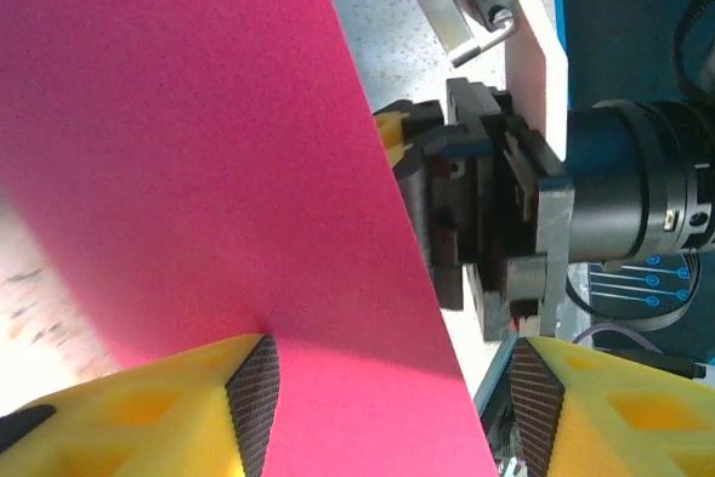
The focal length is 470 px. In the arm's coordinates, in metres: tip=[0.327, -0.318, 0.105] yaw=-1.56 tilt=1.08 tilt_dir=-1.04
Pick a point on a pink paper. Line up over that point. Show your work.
Pink paper: at (247, 203)
Where the gripper would land: (357, 349)
Error right in the image ≈ -0.023 m
Error up in the image ≈ 0.030 m
Image right, in the arm's axes = (cos(yaw), sin(yaw)) = (cos(-1.56), sin(-1.56)) = (0.011, -1.000)
Image up, in the arm's axes = (-sin(yaw), cos(yaw)) = (1.000, 0.011)
Move = error right × image right + error up × image up = -0.023 × (0.011, -1.000) + 0.030 × (1.000, 0.011) = (0.030, 0.023) m
Goal = tip + move = (0.327, -0.318) + (0.030, 0.023) = (0.357, -0.295) m
Length of the move = √(0.030² + 0.023²) = 0.038 m
Already lined up (within 0.02 m)? 0.038 ≥ 0.02, so no
